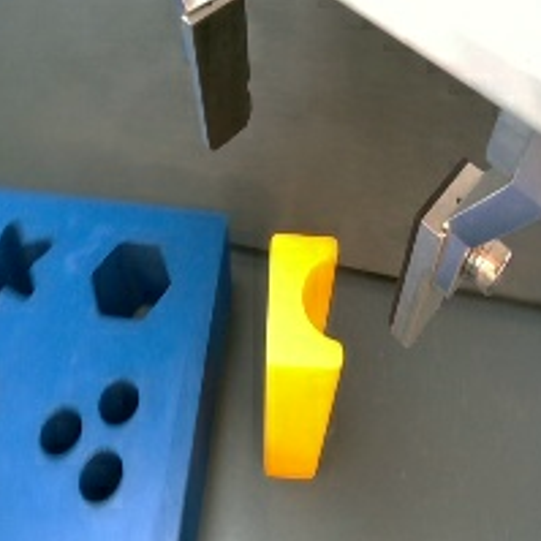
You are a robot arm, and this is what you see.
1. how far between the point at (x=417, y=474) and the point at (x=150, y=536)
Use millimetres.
146 mm
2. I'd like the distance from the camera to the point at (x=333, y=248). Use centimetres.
18.0 cm
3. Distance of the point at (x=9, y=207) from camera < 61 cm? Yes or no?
yes
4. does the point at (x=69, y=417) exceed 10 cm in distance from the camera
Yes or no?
yes
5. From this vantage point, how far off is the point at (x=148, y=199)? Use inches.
11.9 in
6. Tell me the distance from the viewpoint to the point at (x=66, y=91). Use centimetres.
29.8 cm
